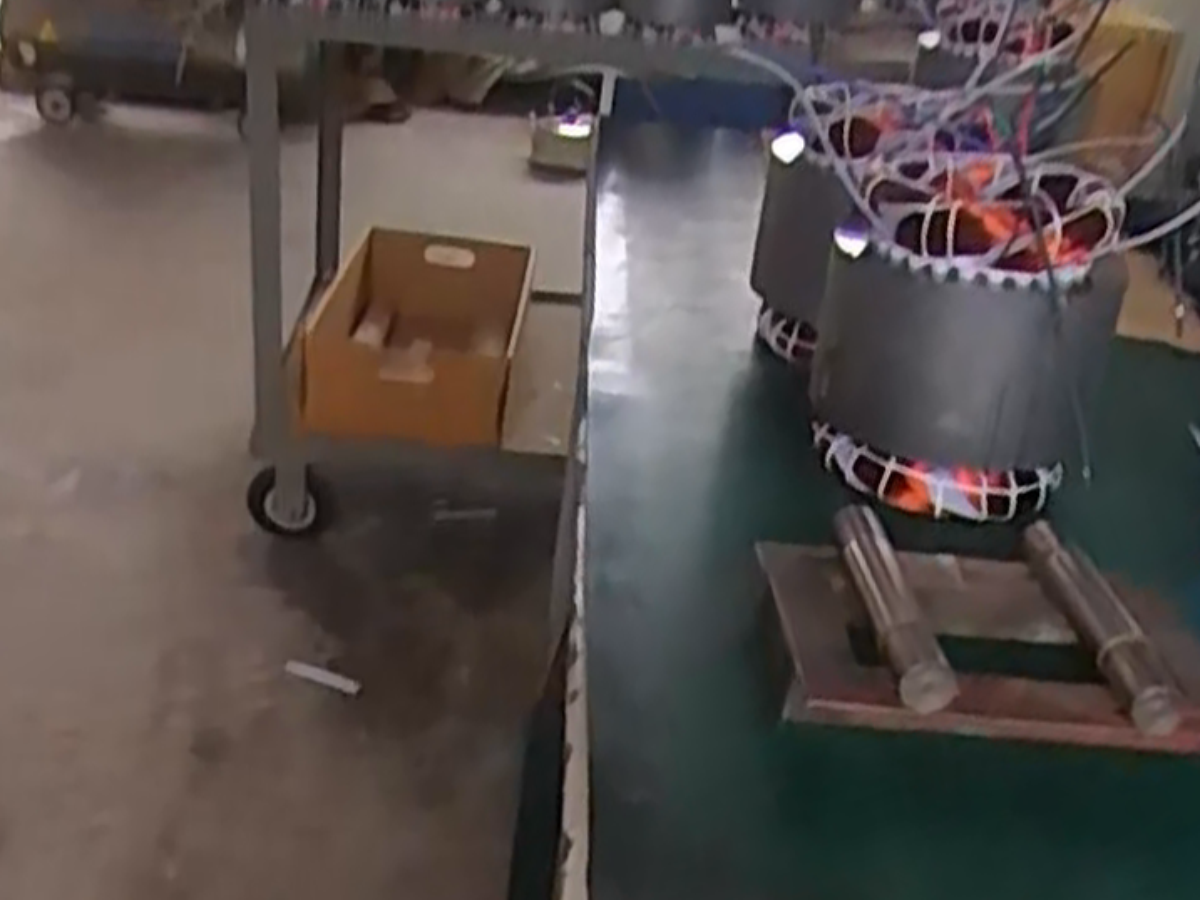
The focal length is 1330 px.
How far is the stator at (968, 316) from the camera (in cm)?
77.6
